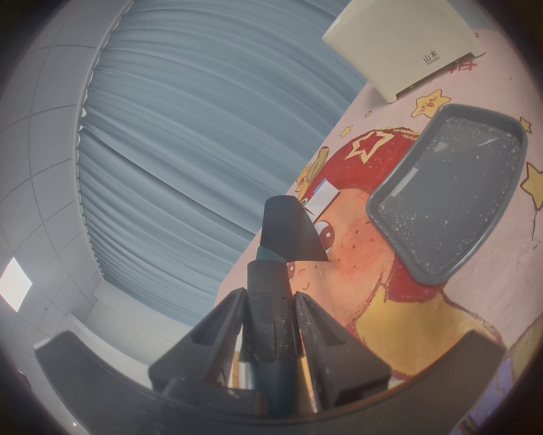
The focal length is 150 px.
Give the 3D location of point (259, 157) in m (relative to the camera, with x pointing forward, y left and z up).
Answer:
(0.886, 0.073, 0.379)

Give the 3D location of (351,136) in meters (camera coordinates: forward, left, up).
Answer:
(0.264, -0.171, 0.172)

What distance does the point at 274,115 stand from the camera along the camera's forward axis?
751 mm

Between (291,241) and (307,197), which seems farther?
(307,197)

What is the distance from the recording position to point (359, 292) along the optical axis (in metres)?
0.113

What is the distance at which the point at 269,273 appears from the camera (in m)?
0.085

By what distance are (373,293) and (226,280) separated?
661 mm

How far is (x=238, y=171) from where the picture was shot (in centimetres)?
96.8

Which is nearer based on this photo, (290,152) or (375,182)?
(375,182)

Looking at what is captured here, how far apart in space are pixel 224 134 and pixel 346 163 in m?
0.823

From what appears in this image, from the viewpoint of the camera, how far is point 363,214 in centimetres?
15.5

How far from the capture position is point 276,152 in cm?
86.9

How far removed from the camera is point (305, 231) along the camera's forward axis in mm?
140

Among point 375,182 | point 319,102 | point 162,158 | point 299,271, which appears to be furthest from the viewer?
point 162,158

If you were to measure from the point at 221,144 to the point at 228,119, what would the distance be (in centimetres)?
16.1

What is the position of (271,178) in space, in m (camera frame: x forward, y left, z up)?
(0.950, -0.006, 0.256)

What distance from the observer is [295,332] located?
0.062 metres

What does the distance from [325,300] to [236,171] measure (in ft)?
3.177

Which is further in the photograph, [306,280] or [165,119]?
[165,119]

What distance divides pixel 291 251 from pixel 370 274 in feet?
0.258

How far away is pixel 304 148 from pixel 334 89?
42.3 centimetres

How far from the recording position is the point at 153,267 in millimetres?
1450

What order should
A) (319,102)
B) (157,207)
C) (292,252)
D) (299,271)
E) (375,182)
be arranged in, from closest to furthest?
(292,252) < (375,182) < (299,271) < (319,102) < (157,207)
